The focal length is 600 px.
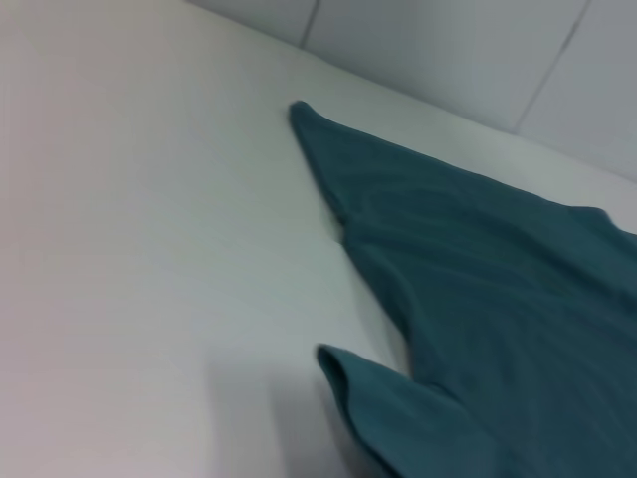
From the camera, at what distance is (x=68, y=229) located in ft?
1.018

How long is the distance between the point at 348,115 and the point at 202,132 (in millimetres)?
282

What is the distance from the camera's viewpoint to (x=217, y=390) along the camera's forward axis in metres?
0.256

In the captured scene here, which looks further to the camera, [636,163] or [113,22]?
[636,163]

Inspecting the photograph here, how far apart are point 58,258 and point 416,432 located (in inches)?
7.38

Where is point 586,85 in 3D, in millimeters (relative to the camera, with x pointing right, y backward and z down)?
(466, -1039, -268)

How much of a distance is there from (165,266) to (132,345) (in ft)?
0.214

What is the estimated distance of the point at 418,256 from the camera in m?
0.455

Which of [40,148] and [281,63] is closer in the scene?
[40,148]

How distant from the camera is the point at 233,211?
39.9 cm

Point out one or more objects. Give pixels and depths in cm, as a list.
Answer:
- shirt (477, 300): 43.2 cm

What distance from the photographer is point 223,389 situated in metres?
0.258

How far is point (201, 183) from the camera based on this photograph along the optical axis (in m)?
0.414

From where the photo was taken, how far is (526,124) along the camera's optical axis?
1.058 meters

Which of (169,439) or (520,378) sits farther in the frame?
(520,378)

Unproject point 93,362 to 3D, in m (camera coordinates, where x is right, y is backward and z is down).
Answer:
(-0.087, -0.242, 0.048)

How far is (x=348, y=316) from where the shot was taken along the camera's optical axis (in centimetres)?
34.7

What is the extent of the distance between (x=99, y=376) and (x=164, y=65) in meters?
0.437
